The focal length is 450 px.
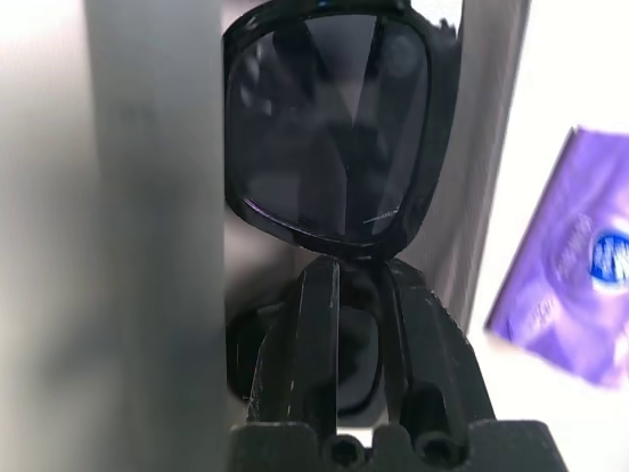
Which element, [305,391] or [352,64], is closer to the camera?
[305,391]

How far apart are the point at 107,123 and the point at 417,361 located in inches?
3.32

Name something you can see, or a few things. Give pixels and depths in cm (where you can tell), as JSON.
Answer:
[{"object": "black sunglasses", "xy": [338, 132], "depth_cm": 10.6}, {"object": "open case", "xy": [156, 190]}]

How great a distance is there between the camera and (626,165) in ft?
0.687

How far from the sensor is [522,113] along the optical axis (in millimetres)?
204

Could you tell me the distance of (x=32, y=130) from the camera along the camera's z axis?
9.5 cm

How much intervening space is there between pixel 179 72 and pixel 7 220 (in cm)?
5.0

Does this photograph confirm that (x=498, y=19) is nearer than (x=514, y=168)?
Yes

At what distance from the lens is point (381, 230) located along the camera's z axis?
11.6 cm

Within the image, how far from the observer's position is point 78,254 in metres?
0.108

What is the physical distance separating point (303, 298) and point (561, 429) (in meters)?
0.381

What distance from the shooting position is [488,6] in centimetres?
16.9

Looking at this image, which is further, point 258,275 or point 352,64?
point 258,275

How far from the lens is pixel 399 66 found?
9.9cm

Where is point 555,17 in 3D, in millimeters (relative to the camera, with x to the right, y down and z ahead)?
(106, -96, 197)

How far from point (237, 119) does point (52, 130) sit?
40mm

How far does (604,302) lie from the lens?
0.674 ft

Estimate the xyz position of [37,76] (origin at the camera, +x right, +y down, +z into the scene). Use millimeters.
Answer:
(-58, -33, 92)
